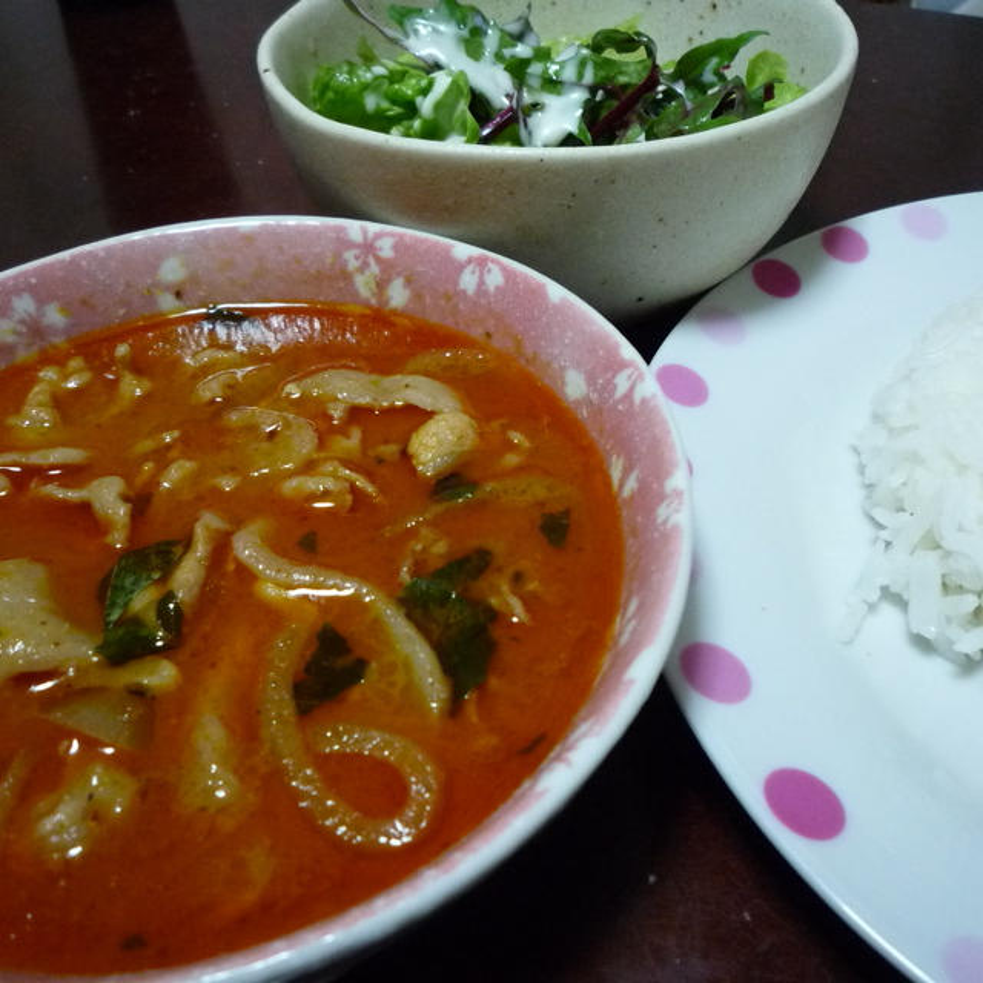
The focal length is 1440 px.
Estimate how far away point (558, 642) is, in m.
0.28
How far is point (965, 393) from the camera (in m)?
0.37
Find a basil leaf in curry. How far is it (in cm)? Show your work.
Location: (455, 619)
Edge pixels: (444, 565), (467, 693)
Size in pixels = sqrt((467 - 444)**2 + (693 - 565)**2) = 130 px
True size ~ 2.6 cm
Depth = focal length * true size / size in pixels = 1440 * 2.6 / 130 = 28.8 cm
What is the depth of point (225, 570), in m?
0.30
